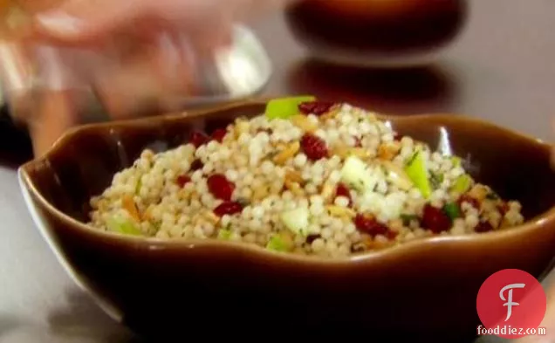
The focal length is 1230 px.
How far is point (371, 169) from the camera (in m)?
0.554
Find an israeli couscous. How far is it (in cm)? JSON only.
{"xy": [300, 185], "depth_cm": 54.7}
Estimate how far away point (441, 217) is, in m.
0.544
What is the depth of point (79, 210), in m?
0.585
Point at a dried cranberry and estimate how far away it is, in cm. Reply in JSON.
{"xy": [370, 225], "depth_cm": 52.7}
